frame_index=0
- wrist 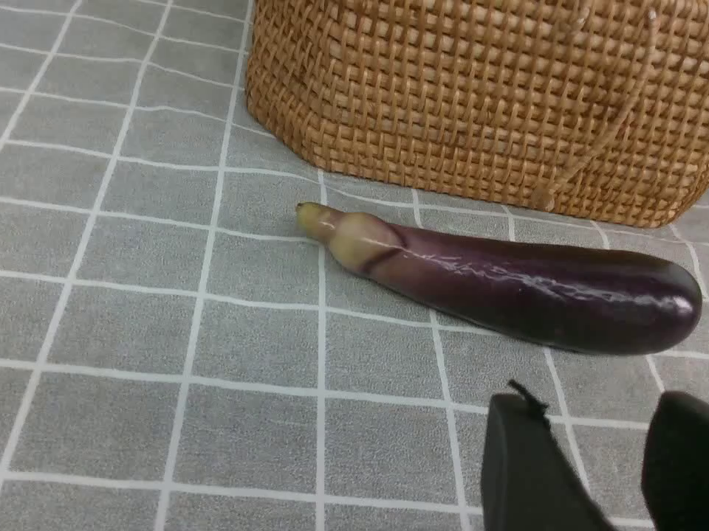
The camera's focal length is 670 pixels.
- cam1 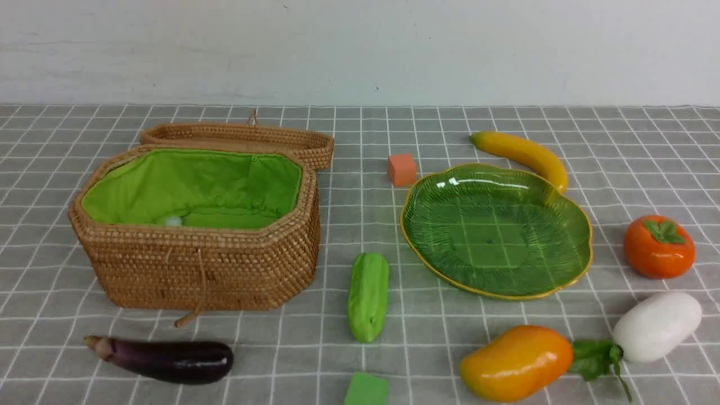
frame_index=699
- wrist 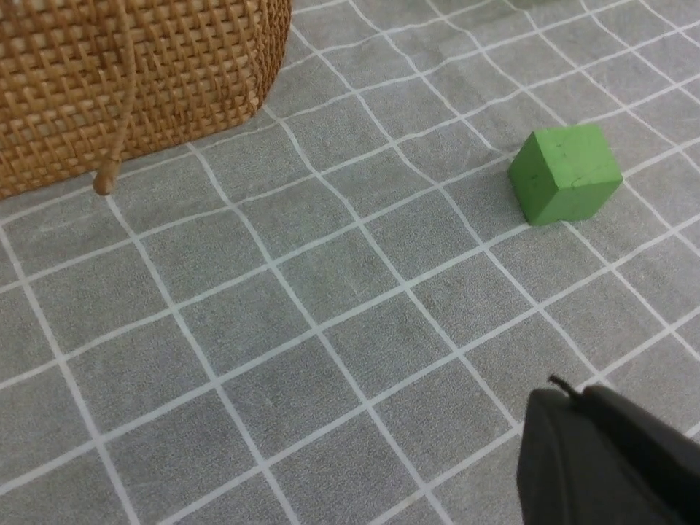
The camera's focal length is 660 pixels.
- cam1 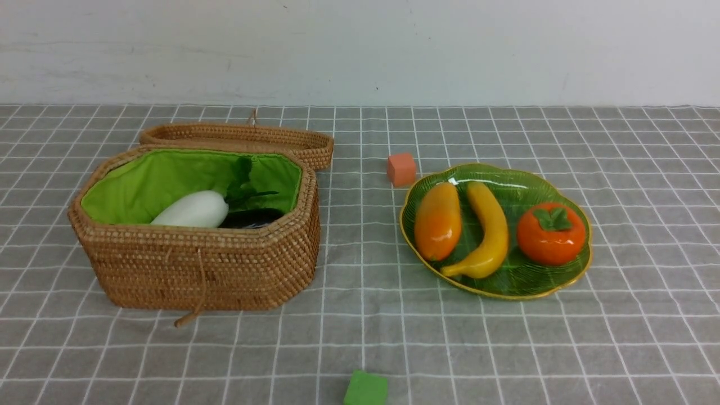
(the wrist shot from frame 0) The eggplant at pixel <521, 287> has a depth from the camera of 0.264 meters.
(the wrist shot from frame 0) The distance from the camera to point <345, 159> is 0.323 meters.
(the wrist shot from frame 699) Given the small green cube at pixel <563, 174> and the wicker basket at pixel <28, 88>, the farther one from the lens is the small green cube.
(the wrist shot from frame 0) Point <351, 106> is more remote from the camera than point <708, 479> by 0.198 meters.
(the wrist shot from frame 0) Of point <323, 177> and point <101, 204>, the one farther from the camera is point <323, 177>.
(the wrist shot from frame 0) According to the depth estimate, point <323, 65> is 0.291 meters from the camera.
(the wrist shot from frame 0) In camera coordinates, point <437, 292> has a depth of 0.271 meters.
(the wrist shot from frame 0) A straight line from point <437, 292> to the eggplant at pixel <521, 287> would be 0.033 meters long.
